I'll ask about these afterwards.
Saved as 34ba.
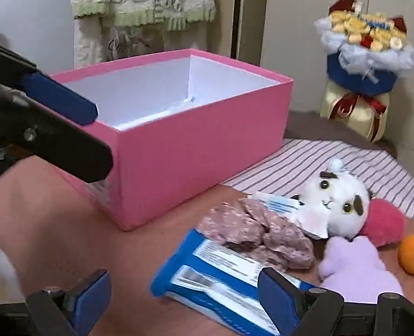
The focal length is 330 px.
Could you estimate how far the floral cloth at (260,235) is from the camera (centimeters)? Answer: 28.0
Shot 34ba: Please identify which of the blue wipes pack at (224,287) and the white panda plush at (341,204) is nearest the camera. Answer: blue wipes pack
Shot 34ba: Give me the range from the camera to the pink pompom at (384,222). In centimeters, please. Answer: 30.8
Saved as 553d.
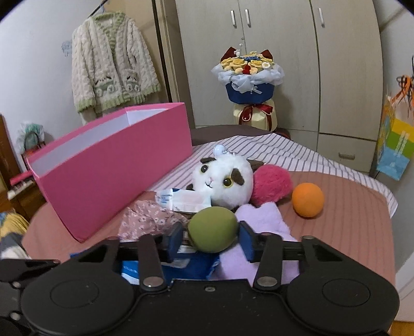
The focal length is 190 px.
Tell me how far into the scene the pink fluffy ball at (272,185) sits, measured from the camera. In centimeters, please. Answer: 21.8
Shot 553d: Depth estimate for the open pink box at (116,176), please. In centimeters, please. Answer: 24.9
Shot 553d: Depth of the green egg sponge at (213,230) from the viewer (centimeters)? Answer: 13.2
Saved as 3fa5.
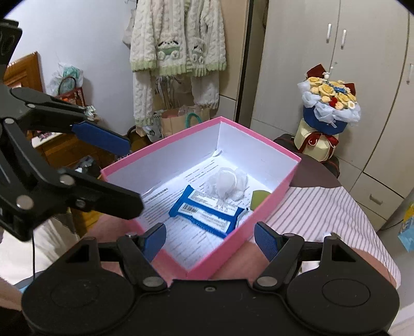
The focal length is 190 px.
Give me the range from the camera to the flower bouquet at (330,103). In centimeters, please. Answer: 53.3
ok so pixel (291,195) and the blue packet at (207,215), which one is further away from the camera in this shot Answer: pixel (291,195)
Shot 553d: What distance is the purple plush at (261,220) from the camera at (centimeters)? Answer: 17.3
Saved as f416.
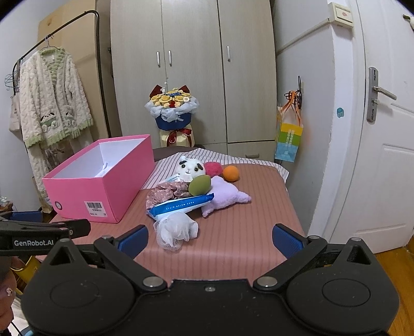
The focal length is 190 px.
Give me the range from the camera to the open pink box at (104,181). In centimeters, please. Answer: 31.5
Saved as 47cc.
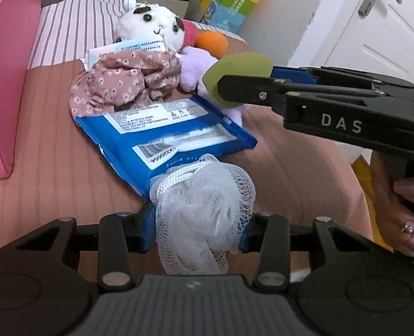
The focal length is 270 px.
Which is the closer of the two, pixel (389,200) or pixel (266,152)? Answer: pixel (389,200)
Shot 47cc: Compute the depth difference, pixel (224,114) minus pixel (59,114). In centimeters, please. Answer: 4.1
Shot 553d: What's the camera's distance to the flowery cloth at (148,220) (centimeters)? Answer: 18.2
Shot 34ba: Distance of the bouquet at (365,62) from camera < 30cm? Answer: no
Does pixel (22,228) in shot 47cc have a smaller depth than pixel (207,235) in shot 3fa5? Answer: yes
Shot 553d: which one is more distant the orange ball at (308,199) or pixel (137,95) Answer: pixel (137,95)
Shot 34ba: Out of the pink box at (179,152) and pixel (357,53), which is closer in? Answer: pink box at (179,152)
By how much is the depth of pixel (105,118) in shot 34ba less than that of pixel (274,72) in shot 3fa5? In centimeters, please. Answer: 34.1
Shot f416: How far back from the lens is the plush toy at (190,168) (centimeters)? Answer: 44.2
